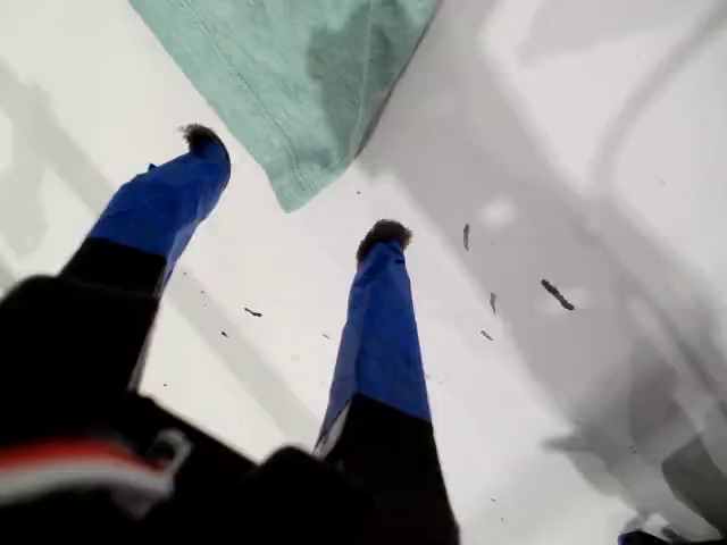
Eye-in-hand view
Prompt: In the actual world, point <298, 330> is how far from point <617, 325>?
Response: ~14.6 centimetres

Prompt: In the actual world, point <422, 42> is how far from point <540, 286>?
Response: ~9.5 centimetres

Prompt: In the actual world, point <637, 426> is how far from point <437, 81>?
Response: ~14.9 centimetres

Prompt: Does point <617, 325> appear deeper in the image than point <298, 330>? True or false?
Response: False

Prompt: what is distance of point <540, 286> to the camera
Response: ~20.4 centimetres

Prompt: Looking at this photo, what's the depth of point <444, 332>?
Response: ~23.5 centimetres

